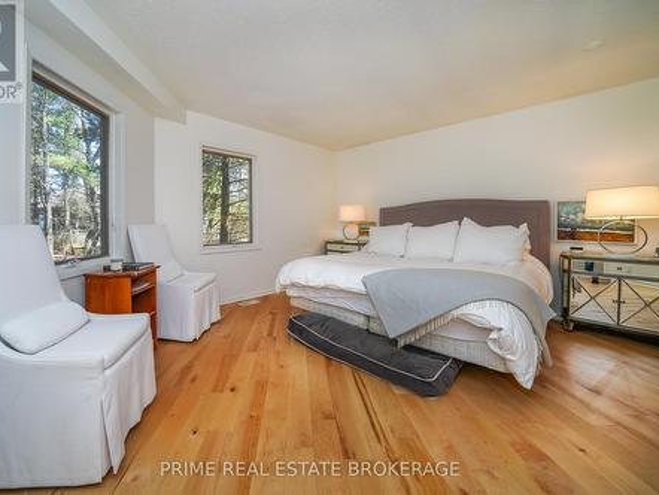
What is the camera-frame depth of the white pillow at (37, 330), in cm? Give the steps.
Edges: (5, 344), (84, 309)
Actual size across the view: about 38.1 cm
Size in the image = sqrt((84 - 5)^2 + (344 - 309)^2) = 86 px
Focal length: about 300 px
Distance from the camera = focal length * actual size / size in the image = 300 * 38.1 / 86 = 132.9 cm
